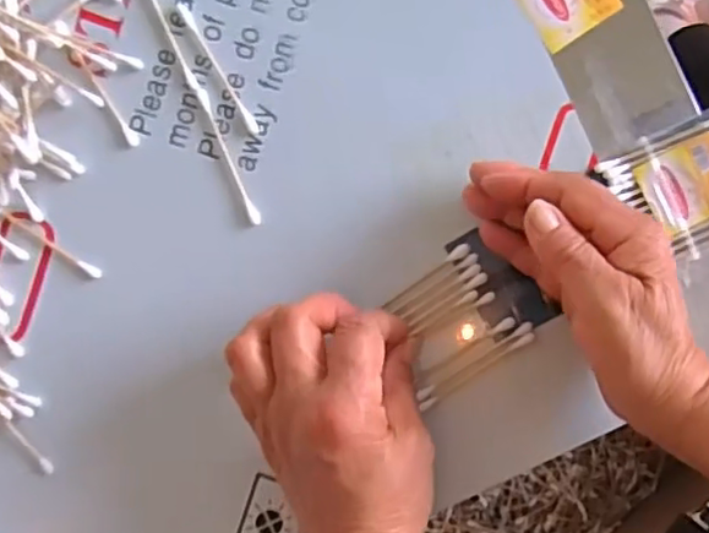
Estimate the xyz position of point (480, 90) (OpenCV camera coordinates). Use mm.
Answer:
(68, -91, 392)

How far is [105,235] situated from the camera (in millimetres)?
431

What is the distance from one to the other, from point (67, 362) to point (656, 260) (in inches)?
12.07

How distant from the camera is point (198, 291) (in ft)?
1.365

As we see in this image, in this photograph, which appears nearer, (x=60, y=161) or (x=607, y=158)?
(x=607, y=158)

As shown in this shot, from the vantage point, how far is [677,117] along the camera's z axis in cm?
36.1

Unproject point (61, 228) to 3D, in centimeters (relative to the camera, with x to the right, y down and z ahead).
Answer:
(-14.3, -1.8, 43.9)

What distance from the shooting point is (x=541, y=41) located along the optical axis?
378 mm

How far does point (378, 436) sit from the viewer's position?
0.330 meters

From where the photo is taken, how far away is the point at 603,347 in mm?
301

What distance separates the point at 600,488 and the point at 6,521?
0.534 metres

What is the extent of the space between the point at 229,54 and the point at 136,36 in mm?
49

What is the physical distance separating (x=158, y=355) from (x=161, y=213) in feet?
0.240

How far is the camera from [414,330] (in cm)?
38.8

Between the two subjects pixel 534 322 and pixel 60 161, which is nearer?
pixel 534 322

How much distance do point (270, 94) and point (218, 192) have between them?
0.057 metres

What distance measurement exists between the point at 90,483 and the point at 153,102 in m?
0.201

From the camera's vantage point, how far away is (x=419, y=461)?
343 mm

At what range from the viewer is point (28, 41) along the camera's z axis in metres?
0.416

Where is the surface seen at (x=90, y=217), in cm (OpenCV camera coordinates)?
(-12.8, -2.4, 43.3)
